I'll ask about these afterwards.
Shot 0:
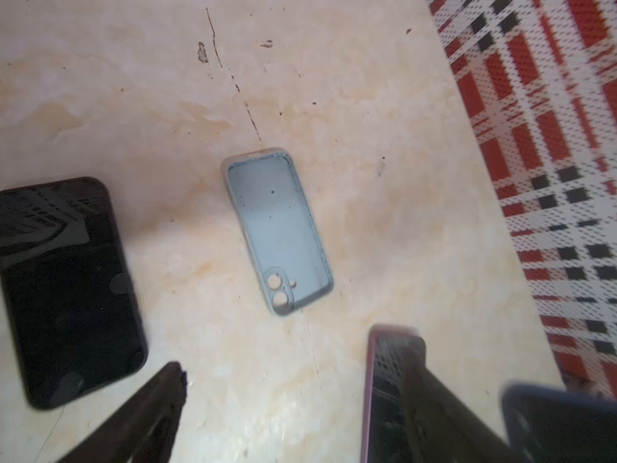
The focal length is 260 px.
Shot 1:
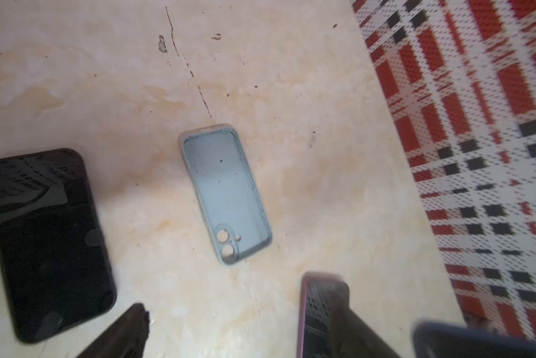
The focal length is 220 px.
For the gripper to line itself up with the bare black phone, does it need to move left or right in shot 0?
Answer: left
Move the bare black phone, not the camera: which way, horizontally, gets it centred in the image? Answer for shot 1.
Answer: right
